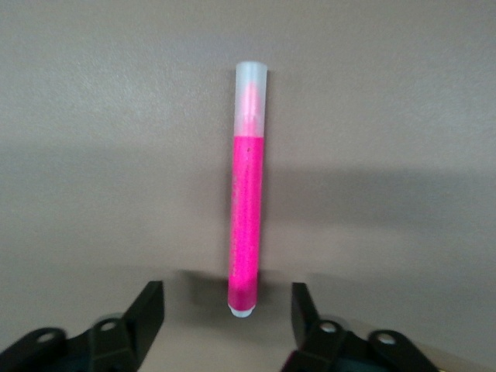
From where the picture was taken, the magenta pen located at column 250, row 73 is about 15 cm away.
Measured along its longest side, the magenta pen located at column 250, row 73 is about 13 cm.
